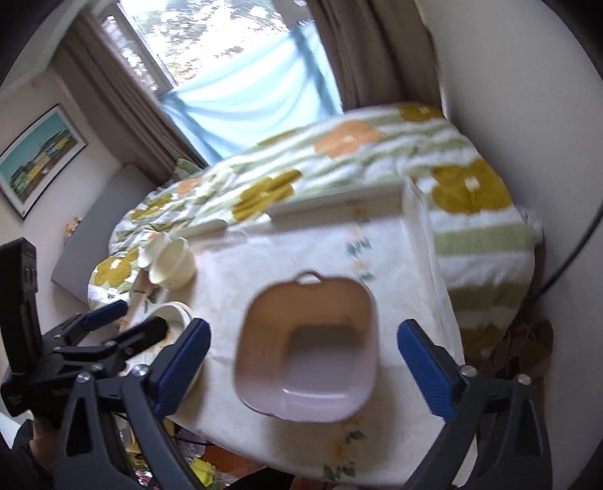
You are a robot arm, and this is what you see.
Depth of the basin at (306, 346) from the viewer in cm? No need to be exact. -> ~26 cm
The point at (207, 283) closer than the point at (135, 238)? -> Yes
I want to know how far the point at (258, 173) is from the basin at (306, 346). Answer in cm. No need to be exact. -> ~90 cm
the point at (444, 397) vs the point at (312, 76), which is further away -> The point at (312, 76)
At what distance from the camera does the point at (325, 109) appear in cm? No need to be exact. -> ~125 cm
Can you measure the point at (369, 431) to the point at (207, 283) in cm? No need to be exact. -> ~36 cm
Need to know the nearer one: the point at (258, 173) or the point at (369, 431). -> The point at (369, 431)
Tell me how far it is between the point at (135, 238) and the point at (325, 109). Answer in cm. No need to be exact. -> ~137 cm
